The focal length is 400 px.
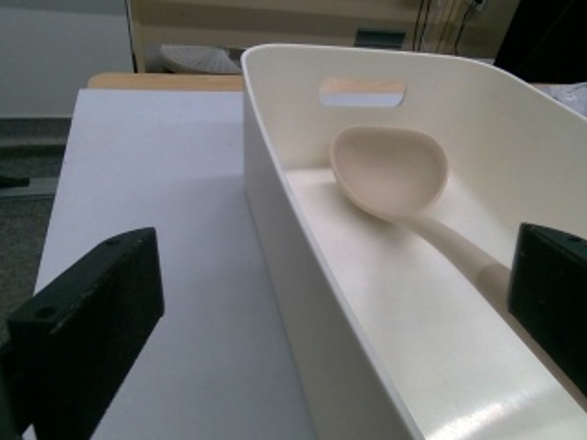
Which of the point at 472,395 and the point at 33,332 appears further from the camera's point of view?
the point at 472,395

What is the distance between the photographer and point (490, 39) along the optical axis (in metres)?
1.638

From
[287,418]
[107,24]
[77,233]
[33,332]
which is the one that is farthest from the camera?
[107,24]

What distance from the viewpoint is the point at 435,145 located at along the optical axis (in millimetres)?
293

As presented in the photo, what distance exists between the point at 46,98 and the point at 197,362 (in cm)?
141.1

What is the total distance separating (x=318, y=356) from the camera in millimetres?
143

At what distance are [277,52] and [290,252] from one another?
0.160m

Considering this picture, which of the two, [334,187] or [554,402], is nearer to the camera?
[554,402]

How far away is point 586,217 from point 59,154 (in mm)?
1447

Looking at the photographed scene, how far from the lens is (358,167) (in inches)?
11.50

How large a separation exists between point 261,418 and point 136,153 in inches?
8.81

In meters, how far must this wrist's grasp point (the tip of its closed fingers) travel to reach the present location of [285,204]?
0.037

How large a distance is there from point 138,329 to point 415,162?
0.253 metres

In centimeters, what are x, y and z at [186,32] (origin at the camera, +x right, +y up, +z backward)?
(-35.9, 63.0, -132.8)

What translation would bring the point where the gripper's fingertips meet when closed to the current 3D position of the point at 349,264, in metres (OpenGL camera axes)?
(0.025, -0.021, -0.136)

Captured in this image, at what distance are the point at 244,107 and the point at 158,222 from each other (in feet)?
0.315

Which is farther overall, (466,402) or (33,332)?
(466,402)

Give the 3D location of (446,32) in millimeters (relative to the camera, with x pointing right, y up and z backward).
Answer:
(609, 748, -1574)

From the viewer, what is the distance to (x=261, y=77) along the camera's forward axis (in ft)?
0.849

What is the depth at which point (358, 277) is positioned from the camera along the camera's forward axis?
0.794ft

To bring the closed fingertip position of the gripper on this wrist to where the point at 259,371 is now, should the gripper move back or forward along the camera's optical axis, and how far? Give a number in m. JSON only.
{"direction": "forward", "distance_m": 0.078}

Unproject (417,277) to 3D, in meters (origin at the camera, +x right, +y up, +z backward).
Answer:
(0.077, -0.036, -0.249)

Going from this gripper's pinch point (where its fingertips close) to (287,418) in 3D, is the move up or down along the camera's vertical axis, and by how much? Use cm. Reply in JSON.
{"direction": "down", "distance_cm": 8.1}

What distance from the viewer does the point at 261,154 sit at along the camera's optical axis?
0.595 ft

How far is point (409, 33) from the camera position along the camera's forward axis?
61.48 inches

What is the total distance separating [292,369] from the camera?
0.637 ft

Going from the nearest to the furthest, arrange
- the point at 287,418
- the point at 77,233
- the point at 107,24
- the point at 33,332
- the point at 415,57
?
the point at 33,332 → the point at 287,418 → the point at 77,233 → the point at 415,57 → the point at 107,24
